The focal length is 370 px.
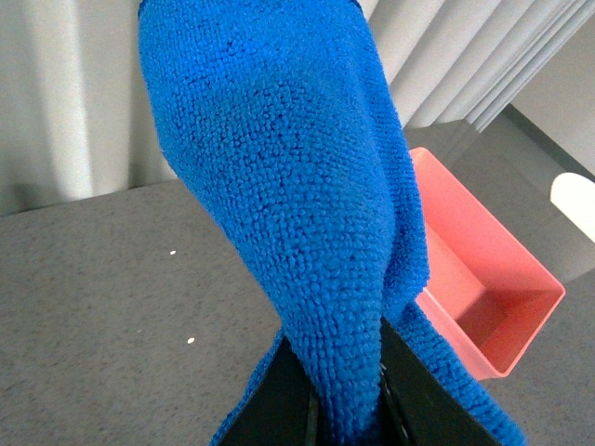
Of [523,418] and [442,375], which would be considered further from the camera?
[523,418]

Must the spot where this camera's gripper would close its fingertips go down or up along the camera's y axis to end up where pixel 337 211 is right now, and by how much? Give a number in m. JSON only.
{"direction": "up", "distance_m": 0.025}

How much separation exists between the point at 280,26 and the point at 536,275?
60.9 cm

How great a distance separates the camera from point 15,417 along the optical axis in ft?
1.092

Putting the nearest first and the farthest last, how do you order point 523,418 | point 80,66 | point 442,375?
point 442,375
point 80,66
point 523,418

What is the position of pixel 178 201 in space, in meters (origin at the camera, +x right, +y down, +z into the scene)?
(-0.177, -0.041, 0.550)

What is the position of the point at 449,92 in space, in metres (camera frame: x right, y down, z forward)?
(0.334, -0.298, 0.809)

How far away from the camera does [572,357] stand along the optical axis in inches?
24.45

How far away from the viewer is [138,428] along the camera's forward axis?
35.9cm

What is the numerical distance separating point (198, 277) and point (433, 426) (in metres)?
0.452

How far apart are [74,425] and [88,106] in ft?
1.042

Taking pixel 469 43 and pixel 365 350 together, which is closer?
pixel 365 350

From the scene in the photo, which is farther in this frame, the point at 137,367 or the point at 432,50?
the point at 432,50

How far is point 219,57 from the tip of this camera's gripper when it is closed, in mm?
77

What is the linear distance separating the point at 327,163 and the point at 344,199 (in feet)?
0.034

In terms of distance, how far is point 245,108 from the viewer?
9.5 cm

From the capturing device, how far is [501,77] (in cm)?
85.2

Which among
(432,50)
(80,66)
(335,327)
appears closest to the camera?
(335,327)

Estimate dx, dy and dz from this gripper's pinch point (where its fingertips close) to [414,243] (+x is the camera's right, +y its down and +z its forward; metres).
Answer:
(0.029, -0.016, 0.020)

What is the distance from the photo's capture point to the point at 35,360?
1.198 feet

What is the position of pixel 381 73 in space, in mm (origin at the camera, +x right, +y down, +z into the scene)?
(34, -63, 151)

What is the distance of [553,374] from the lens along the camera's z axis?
0.583m

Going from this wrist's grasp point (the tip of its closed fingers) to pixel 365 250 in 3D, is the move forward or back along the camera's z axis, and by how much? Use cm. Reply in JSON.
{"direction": "back", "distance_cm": 2.4}

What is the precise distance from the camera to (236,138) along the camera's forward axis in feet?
0.297

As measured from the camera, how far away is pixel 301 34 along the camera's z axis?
12.0cm

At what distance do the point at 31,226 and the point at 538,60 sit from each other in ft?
3.394

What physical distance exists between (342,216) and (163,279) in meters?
0.430
